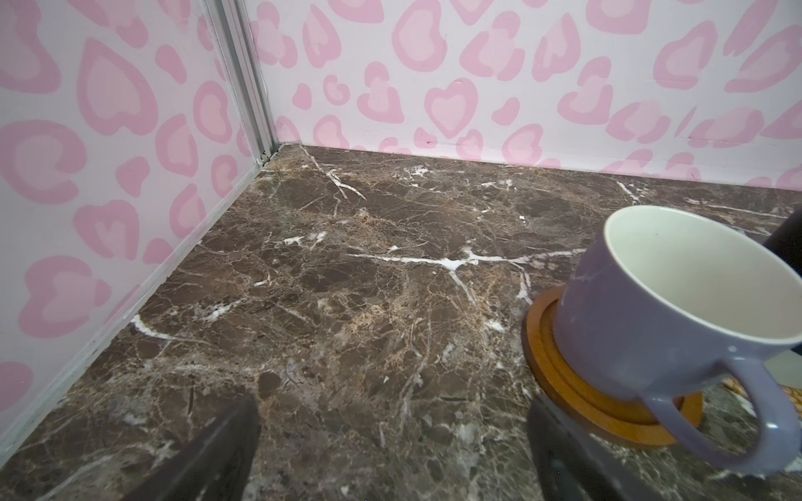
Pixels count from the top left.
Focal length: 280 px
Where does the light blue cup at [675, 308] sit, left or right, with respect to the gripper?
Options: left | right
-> right
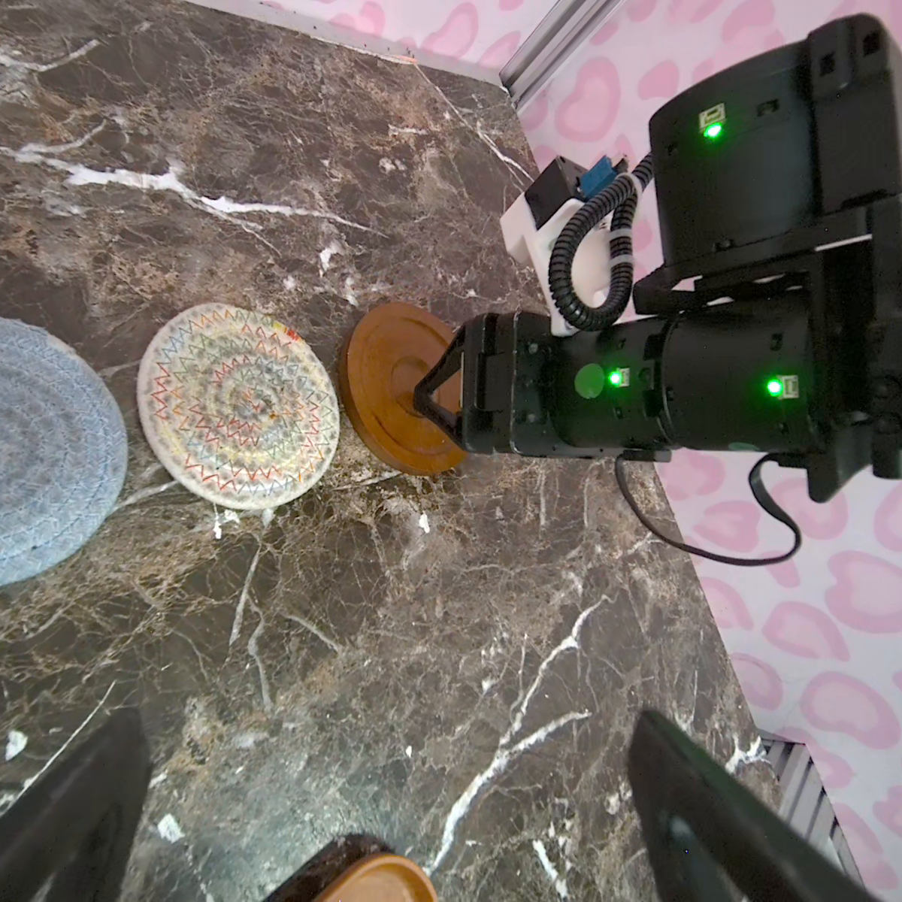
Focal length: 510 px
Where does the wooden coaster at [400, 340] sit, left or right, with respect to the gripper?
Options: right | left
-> right
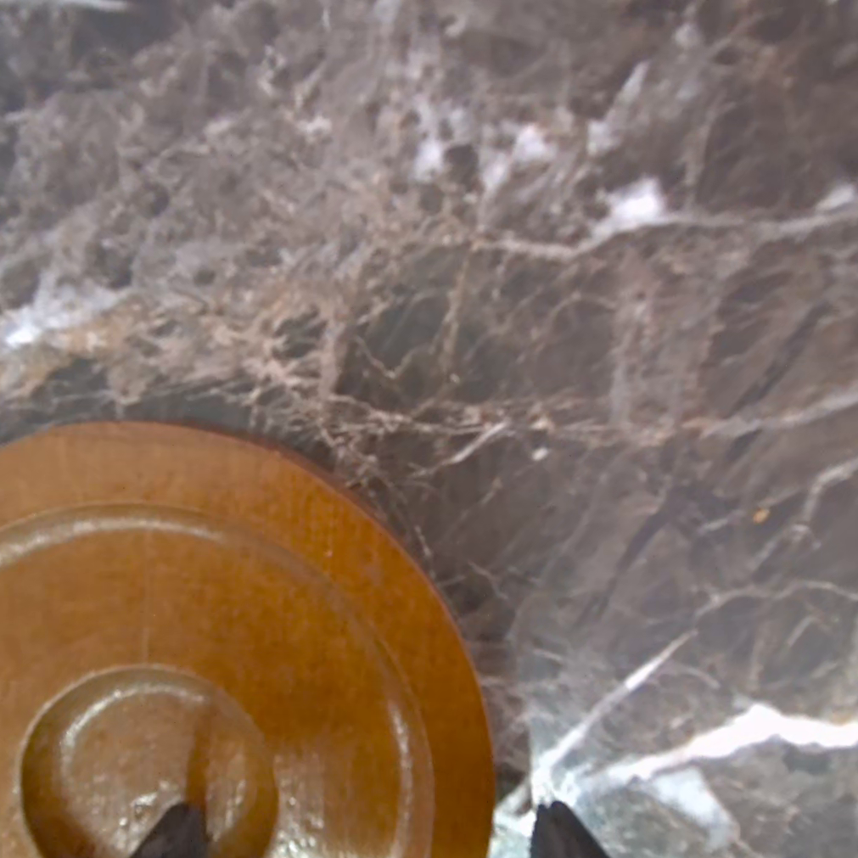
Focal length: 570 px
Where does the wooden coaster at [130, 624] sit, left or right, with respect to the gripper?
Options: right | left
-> left
